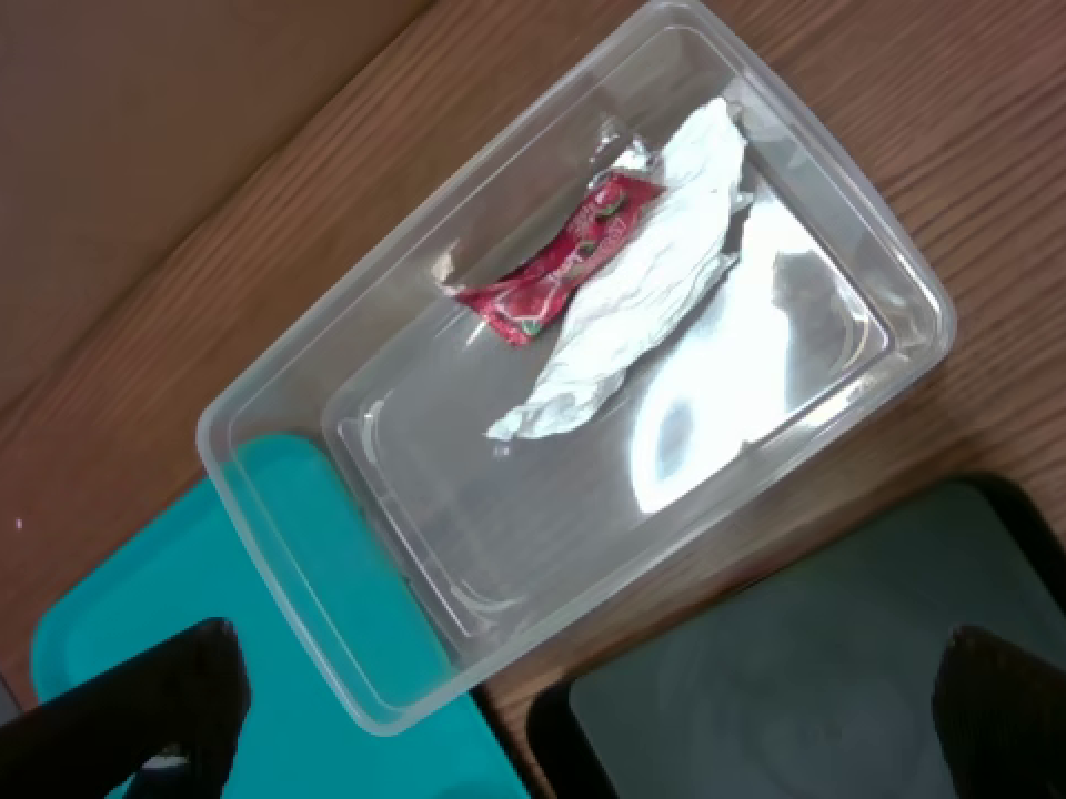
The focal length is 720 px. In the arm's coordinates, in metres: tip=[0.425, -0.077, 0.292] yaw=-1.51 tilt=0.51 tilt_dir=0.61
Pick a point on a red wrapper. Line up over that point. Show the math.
Red wrapper: pixel (516, 302)
Going straight down, the gripper lands at: (746, 462)
Offset right in the picture ≈ -0.119 m
Offset up in the picture ≈ 0.084 m
Picture right, in the arm's axes = (cos(yaw), sin(yaw)) = (cos(-1.51), sin(-1.51)) = (0.061, -0.998)
Picture up, in the arm's axes = (-sin(yaw), cos(yaw)) = (0.998, 0.061)
Move = offset right × picture right + offset up × picture up = -0.119 × (0.061, -0.998) + 0.084 × (0.998, 0.061) = (0.077, 0.124) m
Goal = tip + move = (0.425, -0.077) + (0.077, 0.124) = (0.502, 0.047) m
Length of the move = √(0.077² + 0.124²) = 0.146 m
Lined up before the move (within 0.02 m)? 0.146 ≥ 0.02, so no
